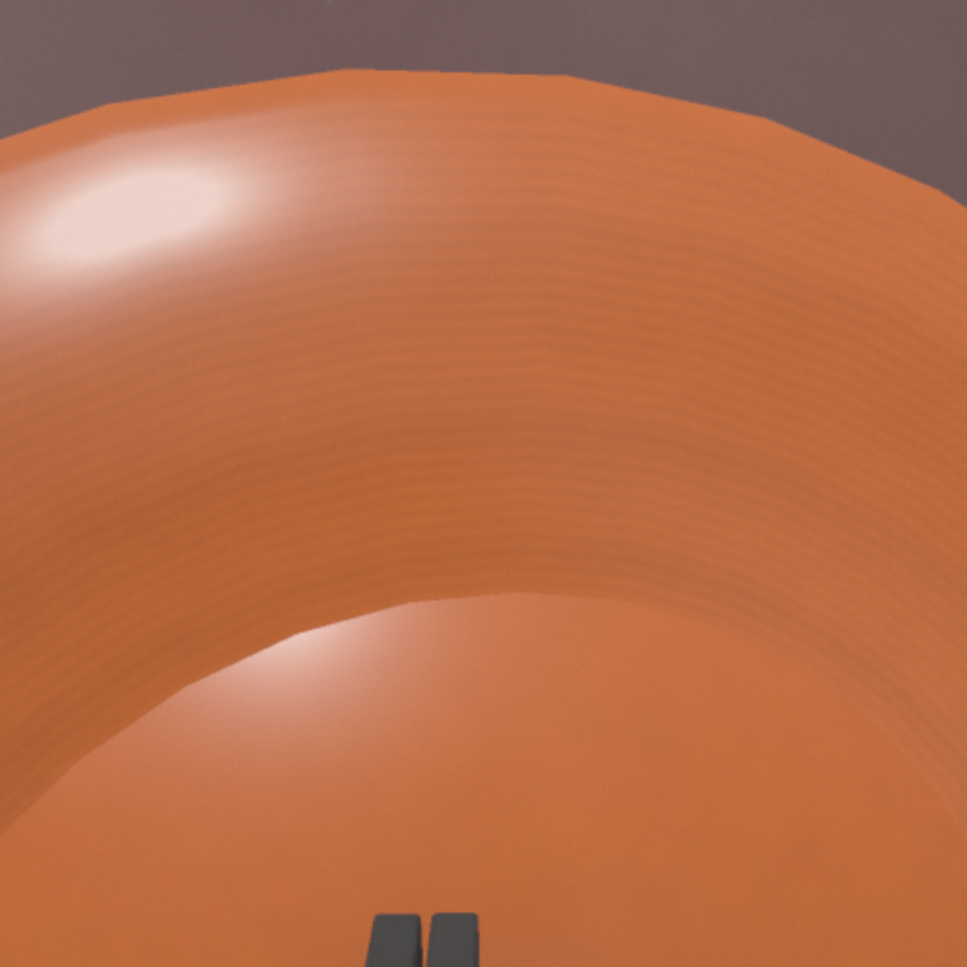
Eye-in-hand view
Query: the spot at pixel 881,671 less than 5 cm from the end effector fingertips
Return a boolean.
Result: false
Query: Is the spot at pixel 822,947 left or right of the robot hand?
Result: right
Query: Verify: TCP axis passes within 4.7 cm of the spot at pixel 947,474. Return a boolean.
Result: false
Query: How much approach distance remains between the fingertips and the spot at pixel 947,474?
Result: approximately 0.030 m
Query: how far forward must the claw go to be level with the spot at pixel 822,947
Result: approximately 0.018 m
